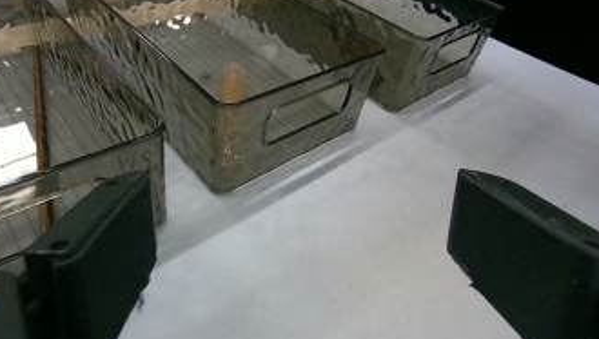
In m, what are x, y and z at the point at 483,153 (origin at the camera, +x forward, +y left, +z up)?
(0.355, -0.161, 0.014)

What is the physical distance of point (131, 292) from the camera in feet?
0.26

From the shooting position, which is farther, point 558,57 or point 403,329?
point 558,57

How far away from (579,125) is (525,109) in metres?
0.05

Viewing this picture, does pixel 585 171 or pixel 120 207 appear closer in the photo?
pixel 120 207

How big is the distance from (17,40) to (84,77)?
0.14m

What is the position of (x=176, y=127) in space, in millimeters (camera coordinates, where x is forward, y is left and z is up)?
(268, 85, 29)

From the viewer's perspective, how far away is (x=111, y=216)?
0.236 ft

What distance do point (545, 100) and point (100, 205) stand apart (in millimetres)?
489

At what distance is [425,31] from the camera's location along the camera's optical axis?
476 mm

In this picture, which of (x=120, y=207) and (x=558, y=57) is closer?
(x=120, y=207)

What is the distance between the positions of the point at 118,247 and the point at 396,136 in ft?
1.00

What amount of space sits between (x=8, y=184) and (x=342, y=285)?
0.18 metres

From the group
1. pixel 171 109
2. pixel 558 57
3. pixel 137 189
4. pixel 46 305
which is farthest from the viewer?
pixel 558 57

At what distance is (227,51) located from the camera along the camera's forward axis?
407mm

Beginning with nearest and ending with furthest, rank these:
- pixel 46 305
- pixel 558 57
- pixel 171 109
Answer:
pixel 46 305 < pixel 171 109 < pixel 558 57

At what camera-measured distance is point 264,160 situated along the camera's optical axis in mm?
274

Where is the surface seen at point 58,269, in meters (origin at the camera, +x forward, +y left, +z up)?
(0.058, 0.037, -0.016)

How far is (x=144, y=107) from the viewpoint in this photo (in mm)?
205

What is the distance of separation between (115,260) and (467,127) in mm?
368

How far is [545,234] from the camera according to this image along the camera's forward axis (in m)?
0.07

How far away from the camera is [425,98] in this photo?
0.41 m

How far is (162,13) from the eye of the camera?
43.0 centimetres
